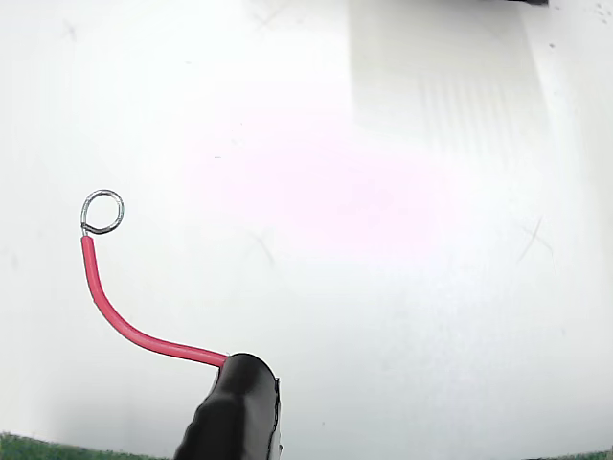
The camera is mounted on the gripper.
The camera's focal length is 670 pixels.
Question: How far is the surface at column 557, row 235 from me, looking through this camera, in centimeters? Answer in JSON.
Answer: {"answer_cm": 25.7}

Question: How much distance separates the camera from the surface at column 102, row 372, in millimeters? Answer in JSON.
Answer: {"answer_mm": 232}

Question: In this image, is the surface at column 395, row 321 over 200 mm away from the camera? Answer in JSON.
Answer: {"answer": true}

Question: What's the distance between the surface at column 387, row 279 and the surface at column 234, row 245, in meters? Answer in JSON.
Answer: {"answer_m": 0.060}

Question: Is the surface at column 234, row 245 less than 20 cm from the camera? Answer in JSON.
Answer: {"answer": false}

